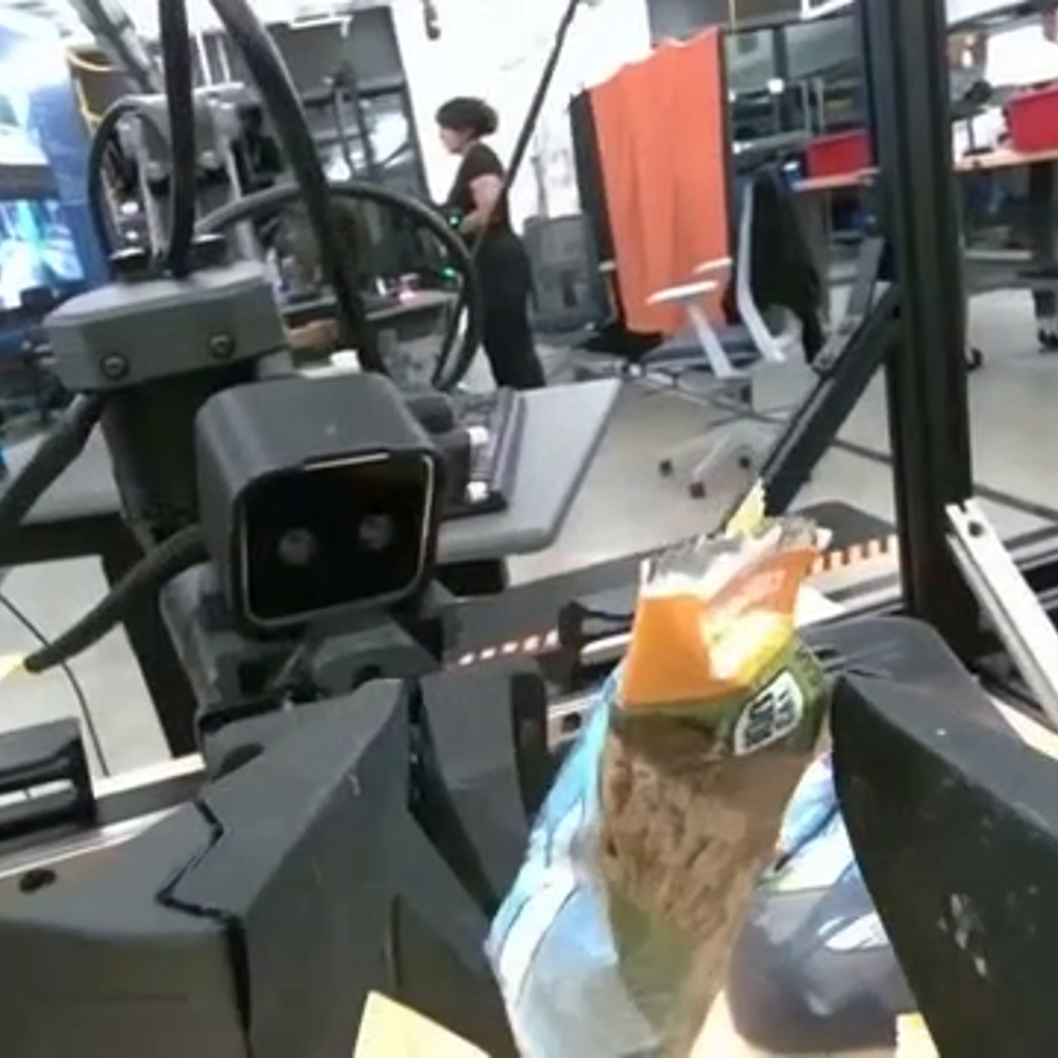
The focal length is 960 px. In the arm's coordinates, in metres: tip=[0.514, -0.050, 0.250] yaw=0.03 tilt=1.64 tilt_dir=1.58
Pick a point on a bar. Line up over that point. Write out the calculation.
Bar: pixel (680, 771)
Spot straight below the gripper: (657, 929)
Error right in the image ~ 0.006 m
Error up in the image ~ -0.011 m (measured in the arm's xy plane; from this camera angle, the point appears above the landing spot)
Image right, in the arm's axes = (cos(yaw), sin(yaw)) = (cos(0.03), sin(0.03)) = (1.000, 0.030)
Image up, in the arm's axes = (-sin(yaw), cos(yaw)) = (-0.030, 1.000)
Move = error right * image right + error up * image up = 0.006 * (1.000, 0.030) + (-0.011) * (-0.030, 1.000) = (0.006, -0.011) m
Goal = tip + move = (0.514, -0.050) + (0.006, -0.011) = (0.520, -0.061) m
Length of the move = sqrt(0.006**2 + (-0.011)**2) = 0.013 m
Already lined up (within 0.02 m)? 0.013 < 0.02, so yes
